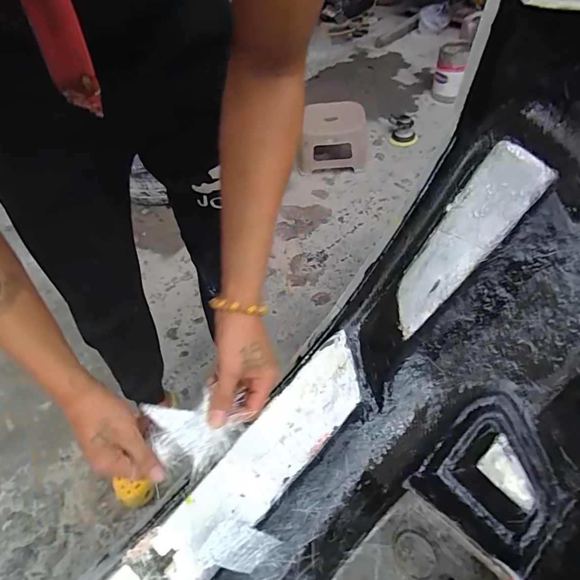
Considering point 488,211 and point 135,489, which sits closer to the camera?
point 488,211

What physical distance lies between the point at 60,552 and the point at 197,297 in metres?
0.704

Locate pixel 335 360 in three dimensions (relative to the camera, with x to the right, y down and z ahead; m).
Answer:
(0.081, 0.125, 0.681)

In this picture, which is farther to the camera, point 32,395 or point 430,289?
point 32,395

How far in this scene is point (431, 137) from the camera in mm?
1567

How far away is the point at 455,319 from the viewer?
68.9 centimetres

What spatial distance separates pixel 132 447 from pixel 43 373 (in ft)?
0.377

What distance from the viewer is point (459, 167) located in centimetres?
71.6

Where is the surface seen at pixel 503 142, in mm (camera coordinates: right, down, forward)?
(351, -242, 639)

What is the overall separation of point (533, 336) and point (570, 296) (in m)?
0.083

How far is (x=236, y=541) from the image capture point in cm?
54.1

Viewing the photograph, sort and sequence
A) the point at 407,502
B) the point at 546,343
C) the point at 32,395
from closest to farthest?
the point at 407,502 < the point at 546,343 < the point at 32,395

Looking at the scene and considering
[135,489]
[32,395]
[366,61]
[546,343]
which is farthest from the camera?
[366,61]

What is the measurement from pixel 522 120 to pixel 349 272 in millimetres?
652

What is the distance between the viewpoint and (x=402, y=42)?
7.286 ft

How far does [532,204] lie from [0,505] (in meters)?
1.280

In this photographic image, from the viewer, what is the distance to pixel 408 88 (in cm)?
192.8

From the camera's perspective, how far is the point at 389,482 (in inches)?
24.93

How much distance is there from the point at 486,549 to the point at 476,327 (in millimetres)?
339

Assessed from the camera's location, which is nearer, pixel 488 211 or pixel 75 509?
pixel 488 211

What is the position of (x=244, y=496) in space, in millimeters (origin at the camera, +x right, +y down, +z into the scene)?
(-69, 317, 589)

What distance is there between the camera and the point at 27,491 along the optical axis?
91.6 centimetres

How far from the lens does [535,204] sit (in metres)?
0.616
